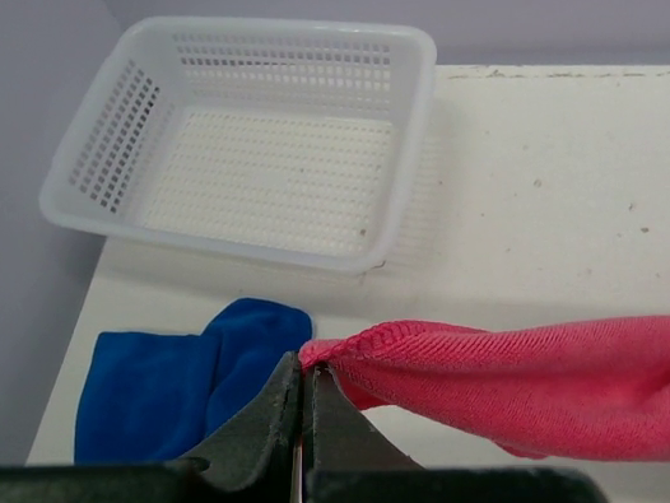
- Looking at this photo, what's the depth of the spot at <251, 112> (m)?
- Roughly 0.610 metres
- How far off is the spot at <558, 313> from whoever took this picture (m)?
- Roughly 0.448 metres
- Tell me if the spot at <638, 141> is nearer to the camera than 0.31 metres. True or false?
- False
